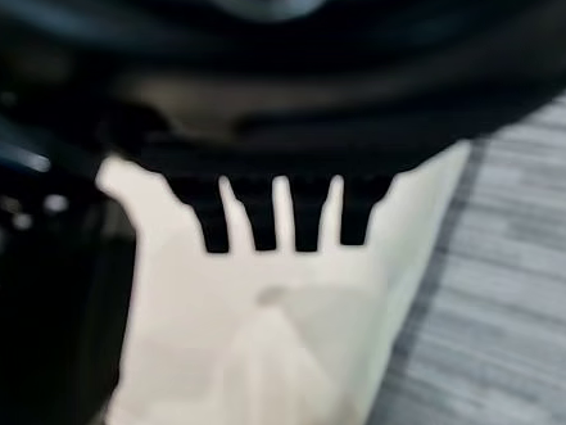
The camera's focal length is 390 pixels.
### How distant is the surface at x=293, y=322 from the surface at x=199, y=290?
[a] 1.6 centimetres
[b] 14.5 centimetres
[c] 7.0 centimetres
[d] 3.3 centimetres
c

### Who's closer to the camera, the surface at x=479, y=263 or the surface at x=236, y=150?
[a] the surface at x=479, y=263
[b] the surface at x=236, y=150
b

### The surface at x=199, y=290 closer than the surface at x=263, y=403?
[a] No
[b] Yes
a

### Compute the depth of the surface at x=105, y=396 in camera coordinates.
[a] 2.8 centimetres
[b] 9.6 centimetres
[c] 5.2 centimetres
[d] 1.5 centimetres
b

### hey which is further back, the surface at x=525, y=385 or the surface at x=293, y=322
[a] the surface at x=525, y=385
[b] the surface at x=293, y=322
a

